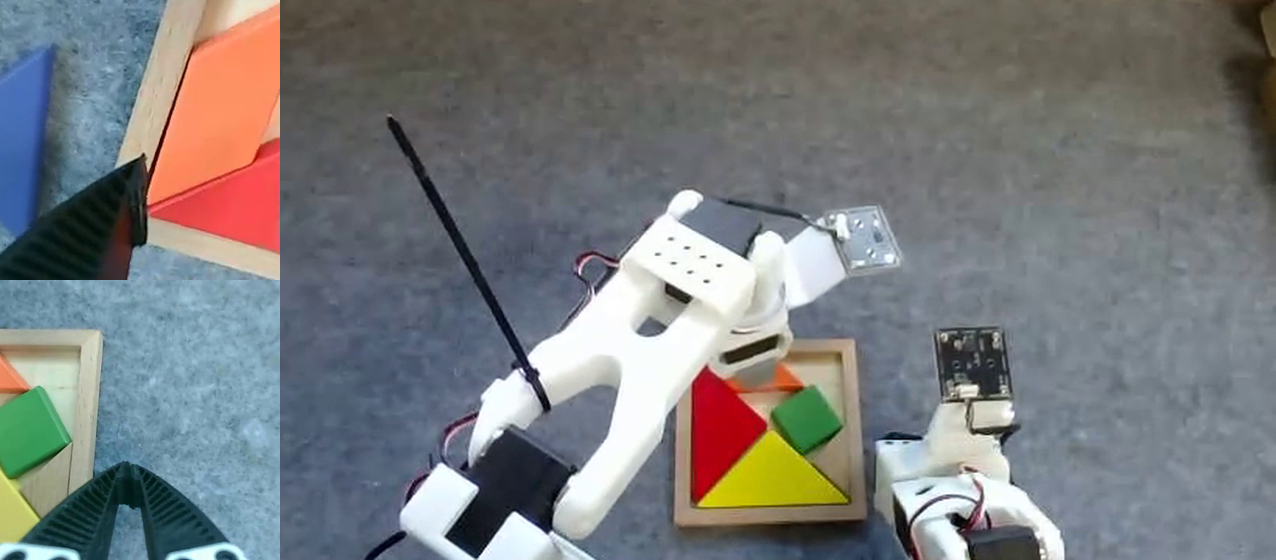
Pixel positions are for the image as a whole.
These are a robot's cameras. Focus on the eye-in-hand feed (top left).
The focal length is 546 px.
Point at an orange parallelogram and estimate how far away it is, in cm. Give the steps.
Pixel: (229, 97)
Edges: (183, 79), (272, 114)
Apparent span = sqrt((272 - 183)**2 + (114 - 79)**2) = 96 px
Actual span ~ 2.5 cm
Distance = focal length * actual span / apparent span = 546 * 2.5 / 96 = 14.2 cm
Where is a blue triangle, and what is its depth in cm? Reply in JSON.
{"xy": [0, 134], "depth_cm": 15.2}
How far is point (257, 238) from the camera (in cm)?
16.0
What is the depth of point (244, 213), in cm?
15.7
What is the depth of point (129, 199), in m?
0.116
